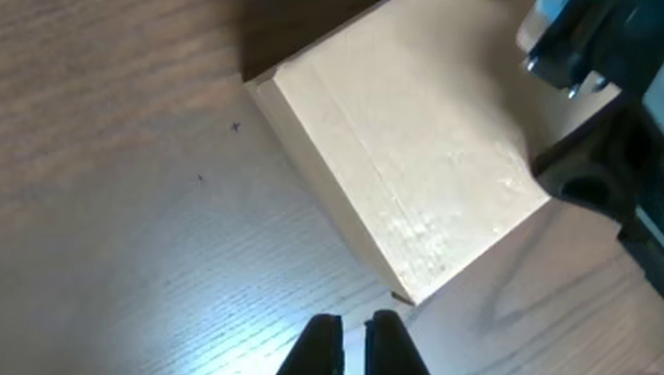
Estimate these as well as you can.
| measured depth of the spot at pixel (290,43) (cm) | 38 |
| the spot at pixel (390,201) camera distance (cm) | 30 |
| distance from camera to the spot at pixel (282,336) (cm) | 40 |
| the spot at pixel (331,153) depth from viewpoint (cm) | 29 |
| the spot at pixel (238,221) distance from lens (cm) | 39 |
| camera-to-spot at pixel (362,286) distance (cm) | 41 |
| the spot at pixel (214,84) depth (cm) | 37 |
